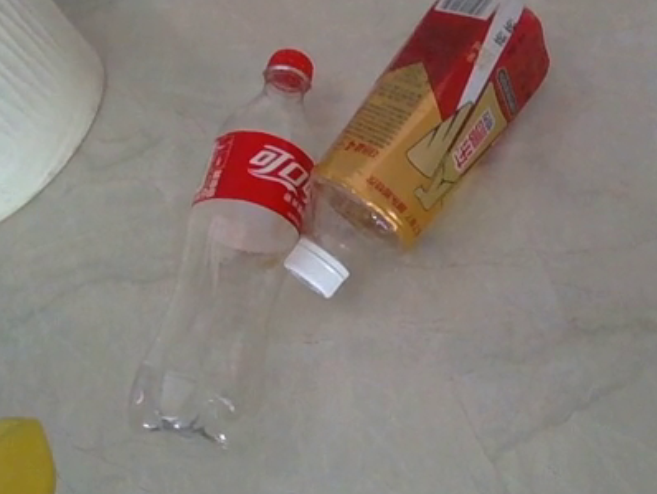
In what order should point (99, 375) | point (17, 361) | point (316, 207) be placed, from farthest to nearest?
point (17, 361)
point (99, 375)
point (316, 207)

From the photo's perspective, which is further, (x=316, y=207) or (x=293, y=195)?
(x=293, y=195)

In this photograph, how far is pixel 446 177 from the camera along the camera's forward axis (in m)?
0.324

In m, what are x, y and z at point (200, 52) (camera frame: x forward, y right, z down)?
(0.531, -0.105, -0.161)

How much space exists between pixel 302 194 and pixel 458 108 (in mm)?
101

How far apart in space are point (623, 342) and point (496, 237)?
0.082 meters

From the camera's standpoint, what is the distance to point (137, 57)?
1.866 feet

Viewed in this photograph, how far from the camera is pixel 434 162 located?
316 millimetres

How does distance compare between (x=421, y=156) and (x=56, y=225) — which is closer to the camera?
(x=421, y=156)

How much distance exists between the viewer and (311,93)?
450 mm

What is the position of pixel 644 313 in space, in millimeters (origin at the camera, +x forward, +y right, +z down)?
(285, 142, 30)

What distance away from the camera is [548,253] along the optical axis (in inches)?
12.54

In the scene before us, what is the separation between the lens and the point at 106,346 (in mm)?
415

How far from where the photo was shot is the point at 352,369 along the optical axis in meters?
0.335

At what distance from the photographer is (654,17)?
35.8 cm

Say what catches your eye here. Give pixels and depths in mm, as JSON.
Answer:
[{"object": "red-label bottle", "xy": [238, 251], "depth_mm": 341}, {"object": "amber bottle", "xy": [426, 136], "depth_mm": 313}]

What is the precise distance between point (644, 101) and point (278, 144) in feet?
0.659

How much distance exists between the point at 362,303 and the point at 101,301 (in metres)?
0.188
